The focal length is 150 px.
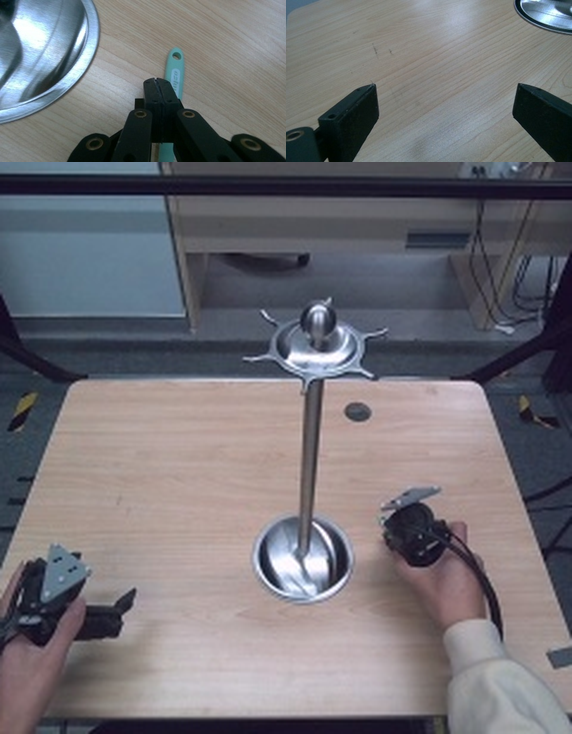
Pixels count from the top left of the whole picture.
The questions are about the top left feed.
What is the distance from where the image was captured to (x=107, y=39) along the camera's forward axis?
0.13m

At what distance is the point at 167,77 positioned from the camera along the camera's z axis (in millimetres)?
118

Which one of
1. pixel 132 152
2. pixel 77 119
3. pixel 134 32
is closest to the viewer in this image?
pixel 132 152

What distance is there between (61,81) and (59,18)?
0.06 meters

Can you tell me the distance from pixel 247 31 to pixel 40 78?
19.3 cm

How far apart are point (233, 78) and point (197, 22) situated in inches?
2.47

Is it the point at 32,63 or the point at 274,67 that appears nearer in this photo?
the point at 32,63

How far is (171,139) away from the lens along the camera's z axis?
78mm

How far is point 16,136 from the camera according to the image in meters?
0.10

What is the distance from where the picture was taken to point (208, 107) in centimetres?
11.8

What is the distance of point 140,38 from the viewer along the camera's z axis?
0.13 m

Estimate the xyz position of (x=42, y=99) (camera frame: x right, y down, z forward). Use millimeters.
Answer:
(-73, 13, 106)

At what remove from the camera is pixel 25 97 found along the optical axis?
10.6 cm

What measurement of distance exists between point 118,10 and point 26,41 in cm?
8.1

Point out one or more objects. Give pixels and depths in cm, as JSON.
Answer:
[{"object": "mint-green handle", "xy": [175, 75], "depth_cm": 11.7}]

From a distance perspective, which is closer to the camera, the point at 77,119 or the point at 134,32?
the point at 77,119

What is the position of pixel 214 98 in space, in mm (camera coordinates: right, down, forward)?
(60, 14, 121)

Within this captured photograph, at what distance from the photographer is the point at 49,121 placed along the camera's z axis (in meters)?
0.10
